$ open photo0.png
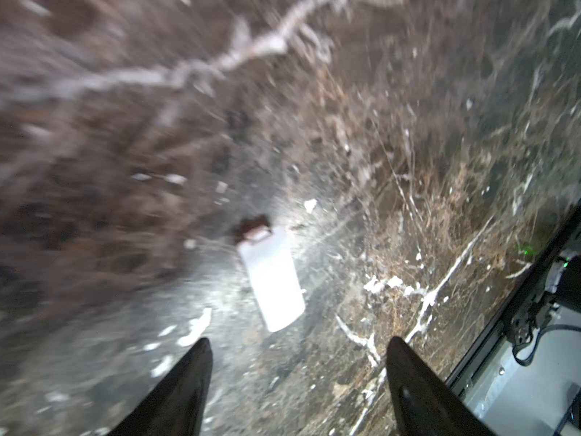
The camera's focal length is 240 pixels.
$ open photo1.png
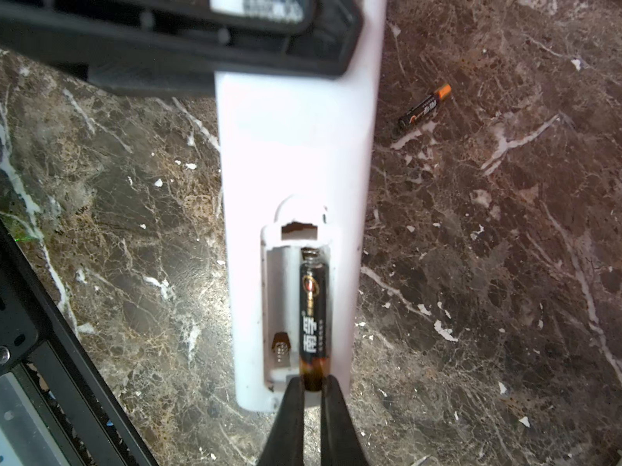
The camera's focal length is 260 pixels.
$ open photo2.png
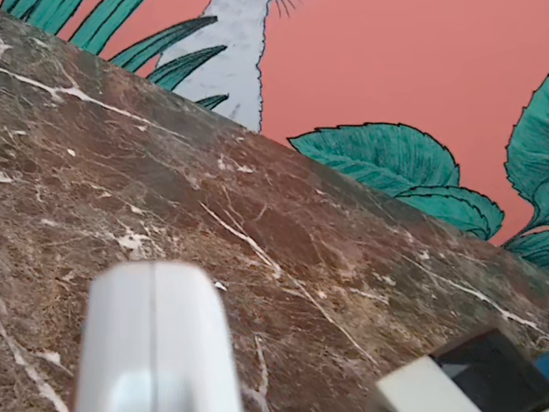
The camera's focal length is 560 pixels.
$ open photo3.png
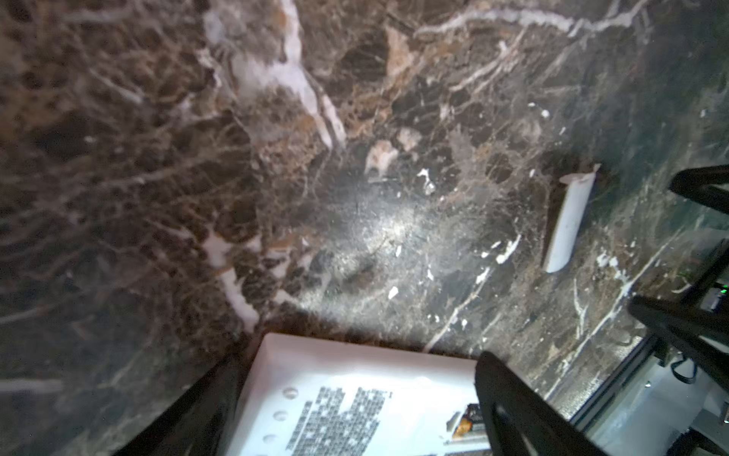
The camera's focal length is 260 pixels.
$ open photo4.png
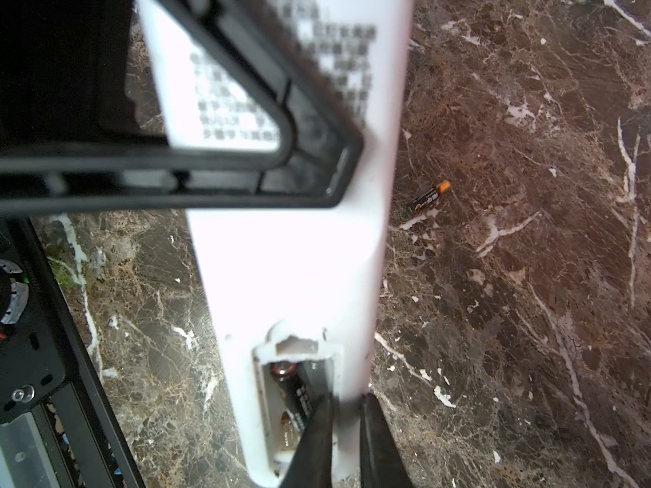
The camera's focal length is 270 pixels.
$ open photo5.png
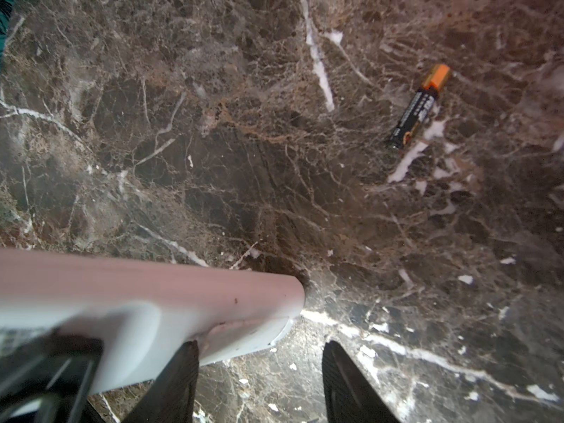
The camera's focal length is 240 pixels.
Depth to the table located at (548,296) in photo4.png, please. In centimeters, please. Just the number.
22.8
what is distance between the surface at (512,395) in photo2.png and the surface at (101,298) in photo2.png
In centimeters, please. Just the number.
13.7
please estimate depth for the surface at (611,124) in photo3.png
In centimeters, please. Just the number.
16.3
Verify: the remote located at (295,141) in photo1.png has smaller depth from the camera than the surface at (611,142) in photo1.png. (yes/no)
yes
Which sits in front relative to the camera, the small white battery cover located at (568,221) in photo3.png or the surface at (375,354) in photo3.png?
surface at (375,354) in photo3.png
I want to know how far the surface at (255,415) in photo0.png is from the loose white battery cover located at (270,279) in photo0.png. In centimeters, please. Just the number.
9.2
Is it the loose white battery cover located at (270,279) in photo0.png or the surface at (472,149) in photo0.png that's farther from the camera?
surface at (472,149) in photo0.png
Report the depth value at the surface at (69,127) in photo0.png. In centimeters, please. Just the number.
9.1
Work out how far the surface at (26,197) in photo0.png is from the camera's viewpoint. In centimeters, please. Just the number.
9.0
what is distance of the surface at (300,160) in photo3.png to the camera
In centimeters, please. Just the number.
9.0
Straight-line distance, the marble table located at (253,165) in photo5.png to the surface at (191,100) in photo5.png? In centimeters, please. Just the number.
7.3
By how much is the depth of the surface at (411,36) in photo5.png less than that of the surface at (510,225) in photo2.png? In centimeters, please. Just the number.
69.5
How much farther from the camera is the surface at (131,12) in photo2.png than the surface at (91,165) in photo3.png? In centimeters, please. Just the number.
48.1
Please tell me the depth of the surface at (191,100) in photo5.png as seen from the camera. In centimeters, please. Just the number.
18.2
